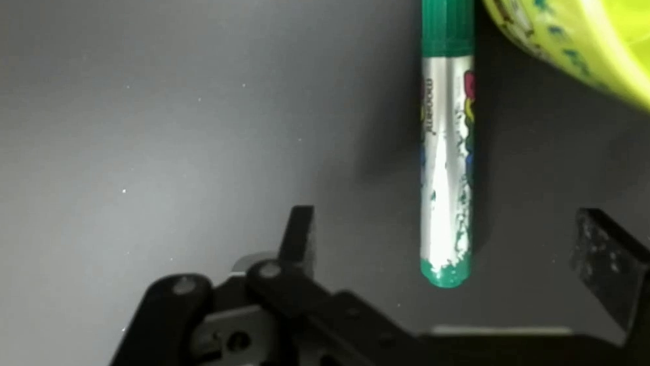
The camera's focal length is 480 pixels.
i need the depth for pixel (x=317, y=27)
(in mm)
The camera is 168 mm from pixel (x=317, y=27).
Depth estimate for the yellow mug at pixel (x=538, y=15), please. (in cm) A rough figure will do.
The depth is 9 cm.
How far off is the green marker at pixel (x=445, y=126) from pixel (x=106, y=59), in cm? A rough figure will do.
13 cm or so.
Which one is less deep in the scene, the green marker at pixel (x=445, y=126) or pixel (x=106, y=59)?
The green marker at pixel (x=445, y=126).
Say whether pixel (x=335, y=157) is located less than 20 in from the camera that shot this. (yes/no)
Yes.
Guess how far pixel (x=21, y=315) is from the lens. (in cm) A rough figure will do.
Estimated at 24 cm.
